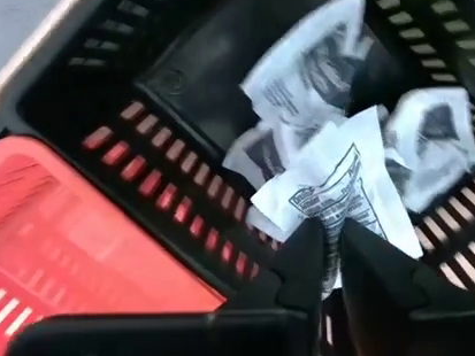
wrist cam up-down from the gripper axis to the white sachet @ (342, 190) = Up 1.4 centimetres.
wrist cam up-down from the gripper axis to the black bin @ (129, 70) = Up 4.3 centimetres.
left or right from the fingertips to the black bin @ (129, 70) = Left.
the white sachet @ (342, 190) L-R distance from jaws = Right 0.3 centimetres.
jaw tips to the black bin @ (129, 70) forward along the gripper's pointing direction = 3.5 centimetres.
